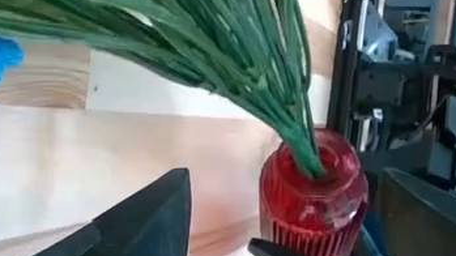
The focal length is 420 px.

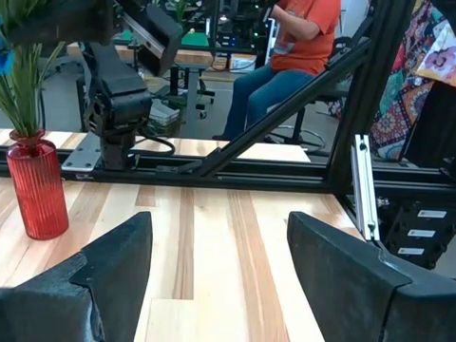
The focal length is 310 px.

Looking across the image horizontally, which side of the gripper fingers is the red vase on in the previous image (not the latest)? Right.
